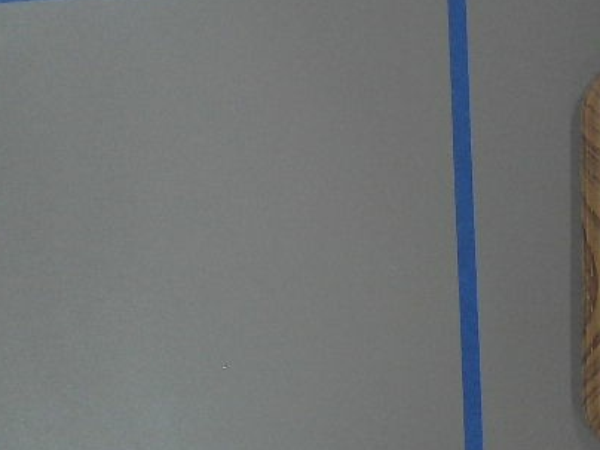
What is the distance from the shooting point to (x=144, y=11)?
0.408 metres

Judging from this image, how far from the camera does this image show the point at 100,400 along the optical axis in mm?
420

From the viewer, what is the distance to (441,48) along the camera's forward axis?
387mm

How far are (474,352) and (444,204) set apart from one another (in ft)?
0.280

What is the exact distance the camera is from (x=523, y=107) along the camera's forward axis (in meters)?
0.382

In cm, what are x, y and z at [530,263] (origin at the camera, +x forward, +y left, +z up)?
(38.5, -12.8, -2.1)

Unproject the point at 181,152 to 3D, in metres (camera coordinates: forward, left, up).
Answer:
(0.409, 0.070, 0.043)

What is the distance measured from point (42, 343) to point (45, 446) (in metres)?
0.063

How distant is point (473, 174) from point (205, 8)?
0.601 ft

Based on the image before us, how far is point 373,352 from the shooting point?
1.306ft

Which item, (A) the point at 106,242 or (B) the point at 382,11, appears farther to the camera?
(A) the point at 106,242

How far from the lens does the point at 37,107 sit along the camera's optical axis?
16.49 inches

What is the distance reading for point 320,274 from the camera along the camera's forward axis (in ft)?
1.314

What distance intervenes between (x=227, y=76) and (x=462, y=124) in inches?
5.44

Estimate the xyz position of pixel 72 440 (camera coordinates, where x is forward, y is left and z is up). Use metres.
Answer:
(0.423, 0.139, -0.132)

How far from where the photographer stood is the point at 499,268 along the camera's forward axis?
15.25 inches

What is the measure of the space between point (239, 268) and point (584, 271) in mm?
192

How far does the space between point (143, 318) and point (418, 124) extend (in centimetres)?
19.9

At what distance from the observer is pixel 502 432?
39.0 cm

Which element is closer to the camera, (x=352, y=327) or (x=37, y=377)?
(x=352, y=327)
